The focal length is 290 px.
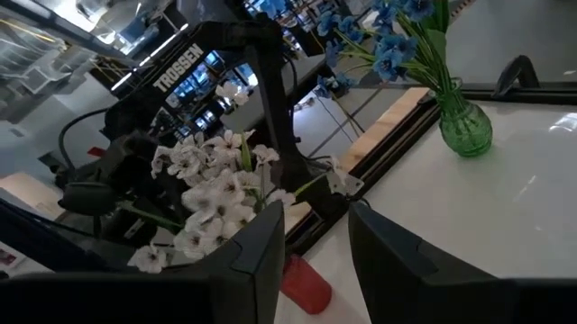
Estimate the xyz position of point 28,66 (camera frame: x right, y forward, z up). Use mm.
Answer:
(-3355, 3723, 1246)

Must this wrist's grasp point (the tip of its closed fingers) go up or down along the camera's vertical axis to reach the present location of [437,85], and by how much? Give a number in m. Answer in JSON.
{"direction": "up", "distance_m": 0.137}

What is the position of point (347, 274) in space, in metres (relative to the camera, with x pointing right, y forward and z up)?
(0.094, 0.488, -0.184)

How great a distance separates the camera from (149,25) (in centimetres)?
444.5

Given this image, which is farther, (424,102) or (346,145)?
(346,145)

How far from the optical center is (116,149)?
367 millimetres

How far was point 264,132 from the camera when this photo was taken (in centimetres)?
105.3

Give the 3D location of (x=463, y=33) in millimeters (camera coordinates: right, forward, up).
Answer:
(1588, 2676, 1194)

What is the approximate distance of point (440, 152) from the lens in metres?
0.56

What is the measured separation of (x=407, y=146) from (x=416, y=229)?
0.22m

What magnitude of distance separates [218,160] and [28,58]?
15.658 feet

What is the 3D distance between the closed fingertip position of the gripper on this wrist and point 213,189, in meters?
0.25

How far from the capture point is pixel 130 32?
4.35 meters

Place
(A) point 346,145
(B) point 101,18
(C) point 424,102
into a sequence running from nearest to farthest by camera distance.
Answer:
(C) point 424,102, (A) point 346,145, (B) point 101,18

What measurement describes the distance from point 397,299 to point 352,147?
2.331ft

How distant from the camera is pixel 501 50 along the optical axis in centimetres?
211.1

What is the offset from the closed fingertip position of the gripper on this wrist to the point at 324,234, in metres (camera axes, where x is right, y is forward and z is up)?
(0.057, 0.488, -0.126)

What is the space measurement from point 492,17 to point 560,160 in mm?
2864

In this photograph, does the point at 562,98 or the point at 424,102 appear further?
the point at 424,102

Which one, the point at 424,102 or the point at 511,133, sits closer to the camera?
the point at 511,133

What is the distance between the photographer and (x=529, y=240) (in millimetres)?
353

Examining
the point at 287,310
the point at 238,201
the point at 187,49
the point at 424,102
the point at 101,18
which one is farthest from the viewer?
the point at 101,18

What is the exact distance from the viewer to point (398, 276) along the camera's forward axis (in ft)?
0.23

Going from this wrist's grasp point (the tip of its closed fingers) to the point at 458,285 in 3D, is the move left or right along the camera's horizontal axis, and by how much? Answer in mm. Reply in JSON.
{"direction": "right", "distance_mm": 18}

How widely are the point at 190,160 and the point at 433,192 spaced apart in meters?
0.40

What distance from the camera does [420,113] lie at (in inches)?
26.32

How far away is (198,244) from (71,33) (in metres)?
3.99
